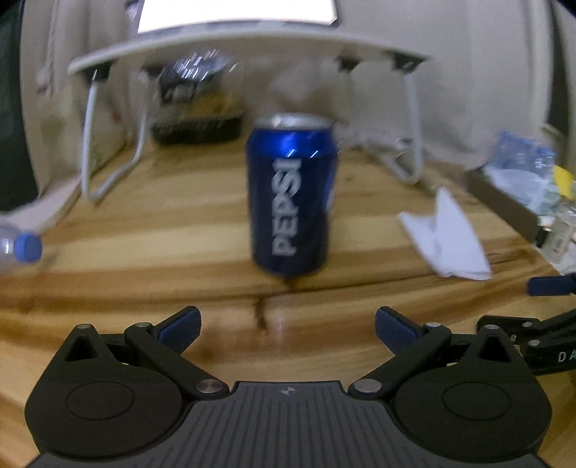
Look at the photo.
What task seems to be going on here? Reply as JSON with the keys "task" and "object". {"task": "reaching to grasp", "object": "Pepsi can"}
Camera-to-spot at (185, 141) range? A rough figure will do. 0.56 m
Would you say the spot at (265, 106) or the spot at (322, 255) is farther from the camera? the spot at (265, 106)
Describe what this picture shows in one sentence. A dark blue Pepsi can stands on a wooden table in front of a black two-fingered gripper, with a crumpled white tissue to its right and a white stand behind it.
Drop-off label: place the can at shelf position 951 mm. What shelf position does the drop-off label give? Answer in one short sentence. The label gives a shelf position of 951 mm.
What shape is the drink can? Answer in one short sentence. It is an upright cylinder.
